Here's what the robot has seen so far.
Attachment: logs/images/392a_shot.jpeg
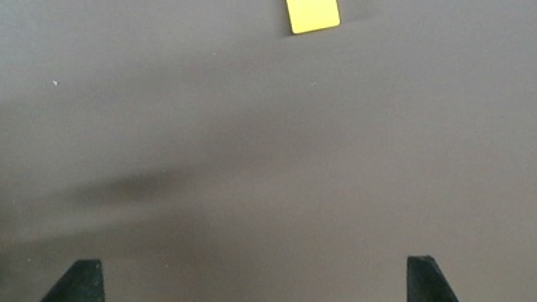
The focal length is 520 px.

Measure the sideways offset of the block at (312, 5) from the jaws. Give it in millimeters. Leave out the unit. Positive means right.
38
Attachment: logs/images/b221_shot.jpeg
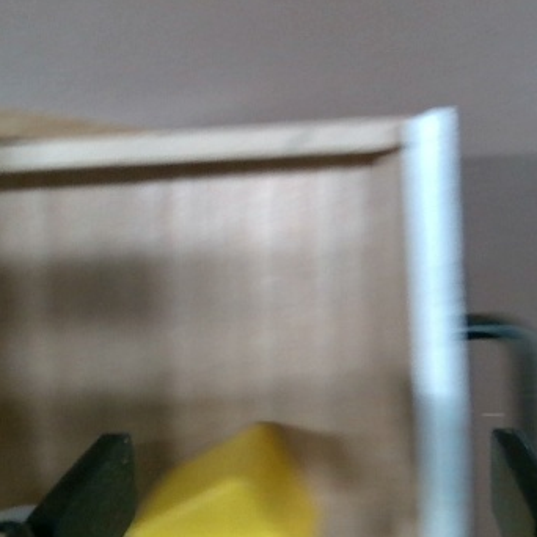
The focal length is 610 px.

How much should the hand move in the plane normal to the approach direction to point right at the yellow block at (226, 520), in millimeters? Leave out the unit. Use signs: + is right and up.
[-27, -34]
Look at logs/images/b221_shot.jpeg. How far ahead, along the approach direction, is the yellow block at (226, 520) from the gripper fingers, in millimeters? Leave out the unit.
16
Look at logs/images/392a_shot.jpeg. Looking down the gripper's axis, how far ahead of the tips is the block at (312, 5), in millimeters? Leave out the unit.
384
